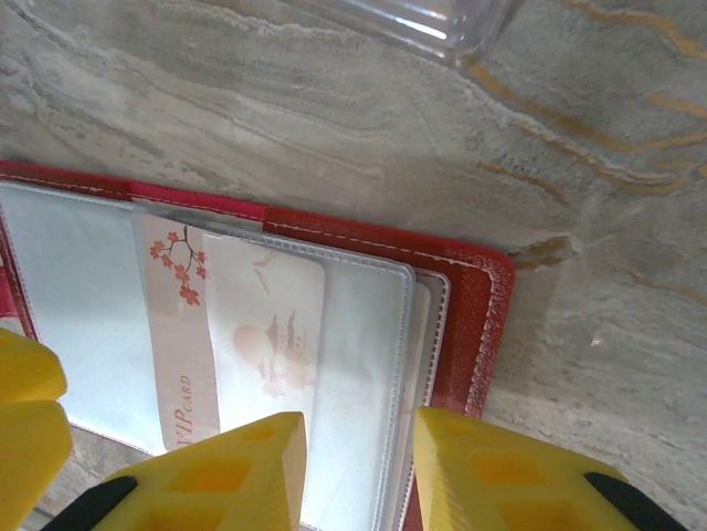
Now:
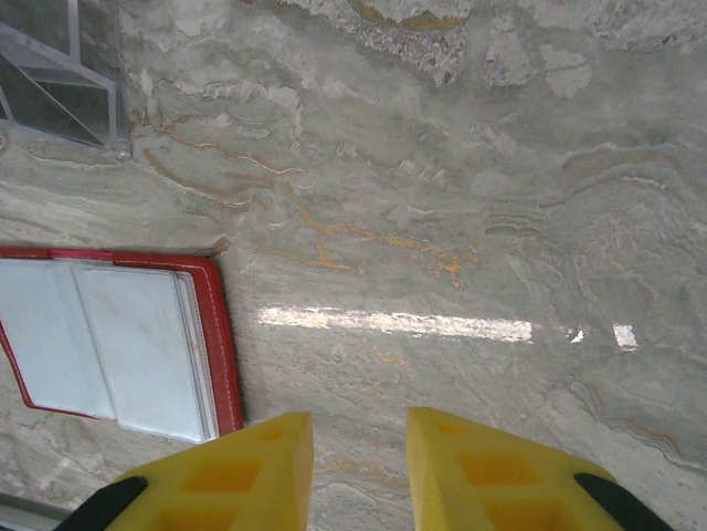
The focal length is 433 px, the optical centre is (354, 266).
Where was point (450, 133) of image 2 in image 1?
out of view
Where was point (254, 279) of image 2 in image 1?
[593, 333]
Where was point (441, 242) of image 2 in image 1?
out of view
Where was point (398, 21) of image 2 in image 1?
out of view
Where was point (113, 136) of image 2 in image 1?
out of view
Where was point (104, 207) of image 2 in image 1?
[280, 122]
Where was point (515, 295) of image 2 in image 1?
out of view
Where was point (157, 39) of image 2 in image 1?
out of view
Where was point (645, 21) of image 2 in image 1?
out of view
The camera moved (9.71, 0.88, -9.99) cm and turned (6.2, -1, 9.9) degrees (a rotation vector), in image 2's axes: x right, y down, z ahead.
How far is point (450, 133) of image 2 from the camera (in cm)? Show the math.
Match in image 1: out of view, so can't triangulate
Depth: about 14.2 cm
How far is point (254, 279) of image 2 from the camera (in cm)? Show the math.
Match in image 1: (593, 333)
Lens distortion: small
Corrected for the turn = (593, 333) rotated by (-6.2, 1, -9.9) degrees = (620, 338)
Parallax in x = 620 - 254 = 366 px
Pixels from centre = 620 - 354 = 266 px
Depth = (focal length * move right - pixels from centre * move ahead) / parallax = (433 * 9.71 - 266 * (-9.99)) / 366 = (4204.43 - (-2657.34)) / 366 = 6861.77 / 366 = 18.7 cm
